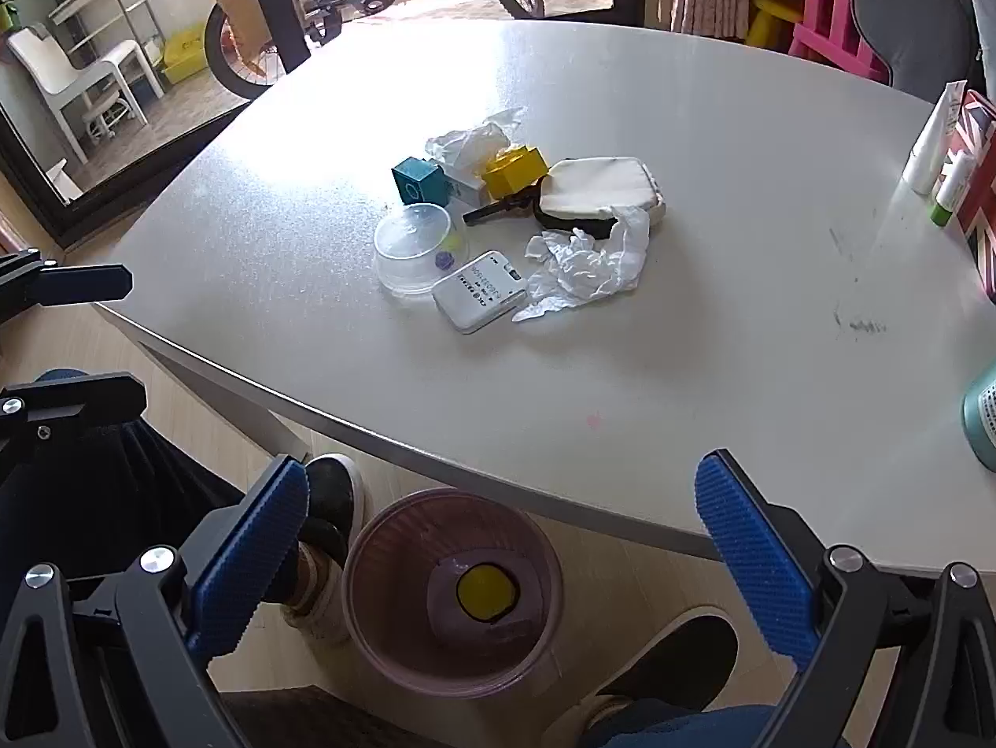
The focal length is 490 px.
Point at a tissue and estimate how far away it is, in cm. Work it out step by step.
Position in the image: (575, 275)
Edges: (571, 235), (591, 301)
Size in the image = sqrt((591 - 571)^2 + (301 - 235)^2) = 69 px
True size: about 3.8 cm
Distance = focal length * true size / size in the image = 490 * 3.8 / 69 = 27.0 cm
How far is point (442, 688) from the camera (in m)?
0.346
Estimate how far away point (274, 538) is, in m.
0.089
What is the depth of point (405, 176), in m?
0.309
